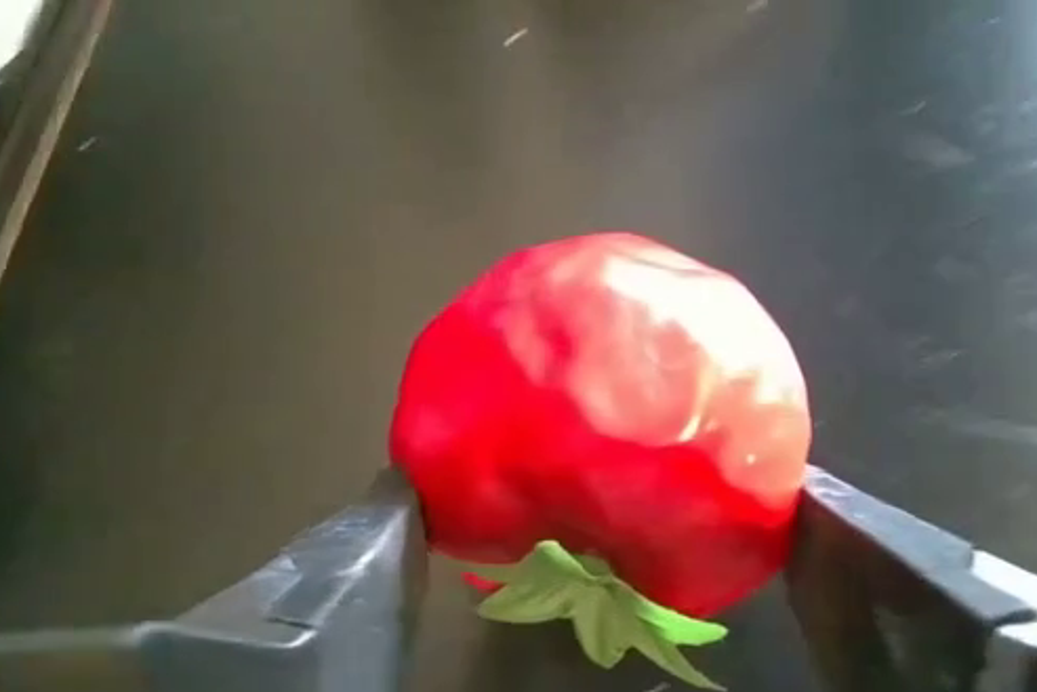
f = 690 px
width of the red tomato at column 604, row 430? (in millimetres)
56 millimetres.

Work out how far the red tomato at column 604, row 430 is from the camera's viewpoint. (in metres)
0.083 metres.

